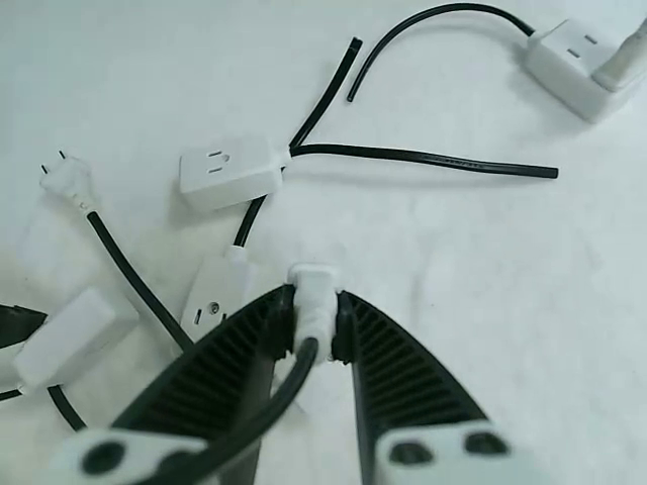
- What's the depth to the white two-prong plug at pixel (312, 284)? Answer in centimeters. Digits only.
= 13.5
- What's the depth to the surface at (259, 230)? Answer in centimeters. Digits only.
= 23.7
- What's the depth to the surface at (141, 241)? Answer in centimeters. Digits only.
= 24.6
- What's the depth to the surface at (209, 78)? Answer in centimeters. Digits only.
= 27.7
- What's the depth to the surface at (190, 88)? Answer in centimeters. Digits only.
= 27.6
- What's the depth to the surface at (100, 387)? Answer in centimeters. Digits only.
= 22.3
